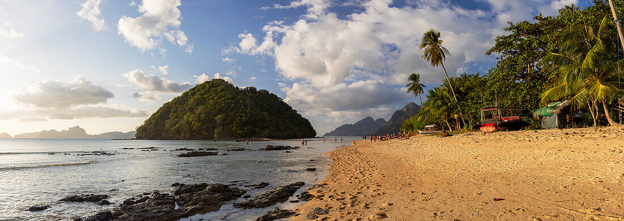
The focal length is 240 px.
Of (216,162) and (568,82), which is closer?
(568,82)

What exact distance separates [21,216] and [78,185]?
608 cm

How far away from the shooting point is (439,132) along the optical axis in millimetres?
39000

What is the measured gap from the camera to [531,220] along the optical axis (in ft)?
14.8

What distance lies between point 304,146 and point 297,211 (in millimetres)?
47403

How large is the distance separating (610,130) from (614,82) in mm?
4613

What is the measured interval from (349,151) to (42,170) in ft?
90.8

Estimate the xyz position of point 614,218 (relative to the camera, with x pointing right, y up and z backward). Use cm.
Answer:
(541, -193, -426)

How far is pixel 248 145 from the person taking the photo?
2462 inches

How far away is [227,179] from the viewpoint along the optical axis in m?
13.7

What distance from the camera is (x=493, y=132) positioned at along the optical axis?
76.5ft

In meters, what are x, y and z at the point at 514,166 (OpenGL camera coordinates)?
(7.97, -2.21, -9.39)

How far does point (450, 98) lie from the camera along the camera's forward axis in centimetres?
4056

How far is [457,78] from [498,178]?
143 ft

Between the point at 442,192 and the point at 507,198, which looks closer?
the point at 507,198

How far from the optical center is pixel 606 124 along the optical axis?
788 inches

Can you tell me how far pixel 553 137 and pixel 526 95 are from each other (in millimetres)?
12745

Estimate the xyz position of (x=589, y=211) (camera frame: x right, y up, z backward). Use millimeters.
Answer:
(5358, -1952, -4605)

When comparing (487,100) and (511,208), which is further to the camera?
(487,100)

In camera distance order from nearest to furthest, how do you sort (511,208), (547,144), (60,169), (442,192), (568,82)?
(511,208) → (442,192) → (547,144) → (568,82) → (60,169)

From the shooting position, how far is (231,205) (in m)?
8.25

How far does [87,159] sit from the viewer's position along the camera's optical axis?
30391 millimetres

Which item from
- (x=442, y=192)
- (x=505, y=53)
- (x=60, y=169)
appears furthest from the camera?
(x=505, y=53)
